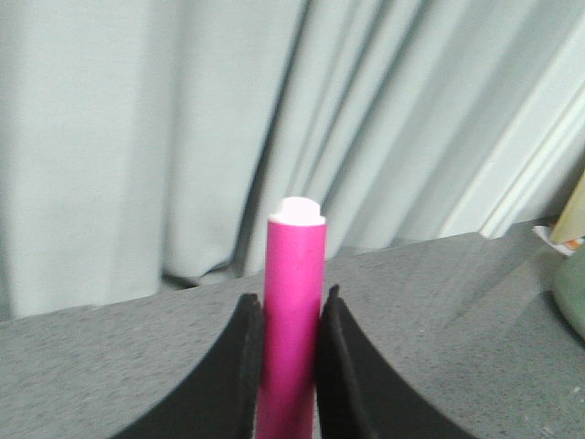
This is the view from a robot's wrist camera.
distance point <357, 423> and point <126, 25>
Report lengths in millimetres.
Roughly 270mm in a straight line.
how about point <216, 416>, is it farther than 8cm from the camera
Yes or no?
no
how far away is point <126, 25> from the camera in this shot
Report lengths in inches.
Maybe 10.7in.
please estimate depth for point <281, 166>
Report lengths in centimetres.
Around 46.4cm.
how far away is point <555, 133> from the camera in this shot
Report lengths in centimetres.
Looks like 72.1cm.
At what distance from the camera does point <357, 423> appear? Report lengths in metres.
It's 0.063m away.
